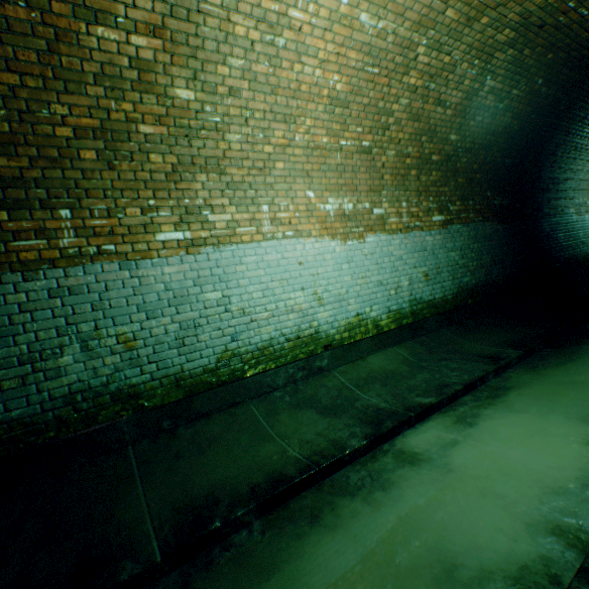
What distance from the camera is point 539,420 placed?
2944mm

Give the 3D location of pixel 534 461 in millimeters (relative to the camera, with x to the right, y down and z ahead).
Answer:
(1811, 1262, 2382)

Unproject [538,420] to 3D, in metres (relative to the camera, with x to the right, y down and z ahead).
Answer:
(2.27, 1.17, 2.95)

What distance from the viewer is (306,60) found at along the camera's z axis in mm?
3953

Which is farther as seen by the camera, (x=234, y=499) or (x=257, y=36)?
(x=257, y=36)

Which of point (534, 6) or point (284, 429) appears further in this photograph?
point (534, 6)

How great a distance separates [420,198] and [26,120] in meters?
5.64

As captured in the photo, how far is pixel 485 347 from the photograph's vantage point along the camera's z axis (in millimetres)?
5088

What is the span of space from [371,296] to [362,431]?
2515mm

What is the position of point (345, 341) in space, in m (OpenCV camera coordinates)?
(0.78, 0.71, 4.85)

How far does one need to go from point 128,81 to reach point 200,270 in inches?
77.2

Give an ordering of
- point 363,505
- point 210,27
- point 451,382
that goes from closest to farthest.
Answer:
point 363,505 → point 210,27 → point 451,382

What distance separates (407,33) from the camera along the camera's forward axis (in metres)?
4.29

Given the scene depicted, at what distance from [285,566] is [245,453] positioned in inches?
48.5

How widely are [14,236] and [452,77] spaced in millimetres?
6274

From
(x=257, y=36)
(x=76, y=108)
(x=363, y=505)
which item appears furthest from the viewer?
(x=257, y=36)

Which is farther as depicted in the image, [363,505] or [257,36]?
[257,36]

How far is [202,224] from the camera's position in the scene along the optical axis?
3.86 meters

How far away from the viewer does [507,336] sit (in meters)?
5.49

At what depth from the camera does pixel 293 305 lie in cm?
444

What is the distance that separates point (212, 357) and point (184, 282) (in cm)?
92

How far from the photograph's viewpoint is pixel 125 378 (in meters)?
3.31

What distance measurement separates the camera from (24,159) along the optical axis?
298 centimetres
